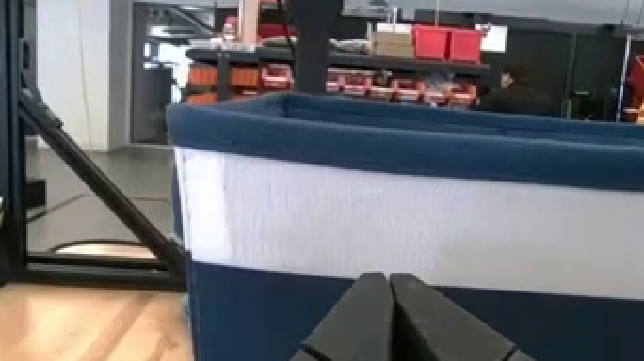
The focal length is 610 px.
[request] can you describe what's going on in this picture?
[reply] a dark gripper is pointing at a blue and white fabric bin sitting on a light wooden surface, with a black metal frame on the left. behind it is a workshop-like room with shelves holding red and orange bins, and someone with dark hair and dark clothes is over on the right.
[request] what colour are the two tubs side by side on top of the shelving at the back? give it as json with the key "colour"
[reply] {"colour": "red"}
[request] which is deeper the surface at (483, 87) or the bin wall at (550, 228)
[reply] surface at (483, 87)
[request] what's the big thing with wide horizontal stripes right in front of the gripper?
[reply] it's a fabric storage bin with an open top.
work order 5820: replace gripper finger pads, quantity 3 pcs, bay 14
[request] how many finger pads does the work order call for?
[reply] it calls for 3 pcs.
